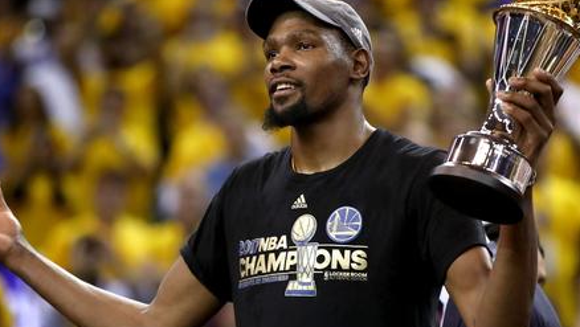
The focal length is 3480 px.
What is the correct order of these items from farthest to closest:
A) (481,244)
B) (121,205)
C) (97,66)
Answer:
(97,66), (121,205), (481,244)

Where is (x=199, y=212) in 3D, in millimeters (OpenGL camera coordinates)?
(-515, -278, -19752)

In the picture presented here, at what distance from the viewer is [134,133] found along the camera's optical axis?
23.2 metres

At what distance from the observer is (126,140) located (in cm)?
2231

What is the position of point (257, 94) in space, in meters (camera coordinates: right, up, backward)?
(-0.22, 0.46, -23.16)

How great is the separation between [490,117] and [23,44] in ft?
60.0

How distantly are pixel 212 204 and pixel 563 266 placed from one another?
34.7 ft

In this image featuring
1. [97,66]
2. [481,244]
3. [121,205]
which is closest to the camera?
[481,244]

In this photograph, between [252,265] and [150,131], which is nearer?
[252,265]

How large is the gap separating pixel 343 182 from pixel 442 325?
1.74 m

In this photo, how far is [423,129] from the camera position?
20.4 metres

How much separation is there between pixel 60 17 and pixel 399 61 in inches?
152

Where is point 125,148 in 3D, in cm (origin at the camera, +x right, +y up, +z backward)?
(-104, 9, -2191)

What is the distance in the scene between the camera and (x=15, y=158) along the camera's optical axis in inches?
894

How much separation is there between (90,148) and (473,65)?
2.97m

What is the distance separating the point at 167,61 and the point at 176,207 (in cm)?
347

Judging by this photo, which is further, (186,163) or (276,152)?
(186,163)

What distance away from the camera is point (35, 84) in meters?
23.8

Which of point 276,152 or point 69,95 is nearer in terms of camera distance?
point 276,152

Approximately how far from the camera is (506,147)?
724 cm

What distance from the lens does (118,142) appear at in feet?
72.4

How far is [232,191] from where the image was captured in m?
8.93

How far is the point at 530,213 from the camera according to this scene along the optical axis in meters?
7.34
